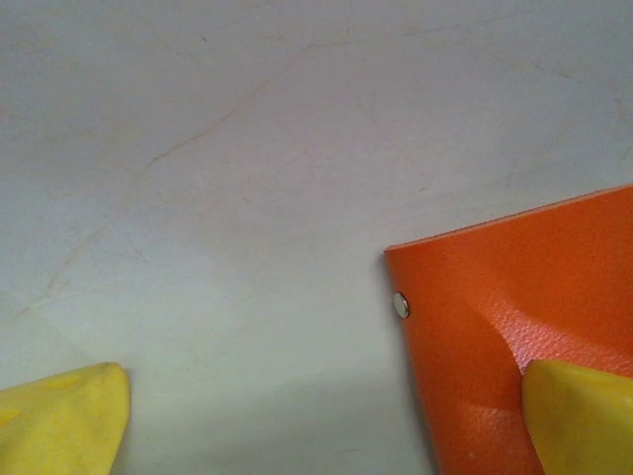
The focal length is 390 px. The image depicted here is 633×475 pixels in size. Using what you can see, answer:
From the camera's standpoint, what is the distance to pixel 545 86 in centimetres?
10.6

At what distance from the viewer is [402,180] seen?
0.102 metres

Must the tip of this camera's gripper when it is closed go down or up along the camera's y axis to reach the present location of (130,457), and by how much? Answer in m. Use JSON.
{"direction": "down", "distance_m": 0.019}

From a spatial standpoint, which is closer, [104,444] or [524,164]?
[104,444]

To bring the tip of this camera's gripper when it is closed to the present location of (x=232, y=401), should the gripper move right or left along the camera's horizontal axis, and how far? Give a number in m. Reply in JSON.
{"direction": "left", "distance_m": 0.023}

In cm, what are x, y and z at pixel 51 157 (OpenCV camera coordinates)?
(-6.5, -1.9, 9.4)

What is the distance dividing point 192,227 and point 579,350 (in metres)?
0.099

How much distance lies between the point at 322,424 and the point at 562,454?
0.053 metres

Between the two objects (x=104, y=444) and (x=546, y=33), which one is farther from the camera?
(x=546, y=33)

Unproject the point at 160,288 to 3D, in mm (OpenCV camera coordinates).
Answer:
(-39, 13, 96)

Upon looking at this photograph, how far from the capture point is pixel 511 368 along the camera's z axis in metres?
0.091

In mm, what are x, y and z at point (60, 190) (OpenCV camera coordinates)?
(-63, -11, 94)

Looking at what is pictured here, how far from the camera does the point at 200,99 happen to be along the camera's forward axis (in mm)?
98

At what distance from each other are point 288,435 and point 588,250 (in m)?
0.088

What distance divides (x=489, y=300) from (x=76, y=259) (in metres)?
0.100

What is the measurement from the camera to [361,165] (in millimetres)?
101

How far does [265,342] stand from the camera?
3.85 inches

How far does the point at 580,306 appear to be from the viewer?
93mm

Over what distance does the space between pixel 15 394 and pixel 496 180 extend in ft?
0.394

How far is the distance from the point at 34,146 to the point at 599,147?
0.149m

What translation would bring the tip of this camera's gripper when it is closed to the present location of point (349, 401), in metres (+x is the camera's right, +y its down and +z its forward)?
(0.007, 0.007, 0.006)

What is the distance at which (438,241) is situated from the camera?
9.2cm

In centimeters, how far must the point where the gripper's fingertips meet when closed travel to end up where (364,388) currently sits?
1.3

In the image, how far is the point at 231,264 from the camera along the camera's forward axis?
0.320ft
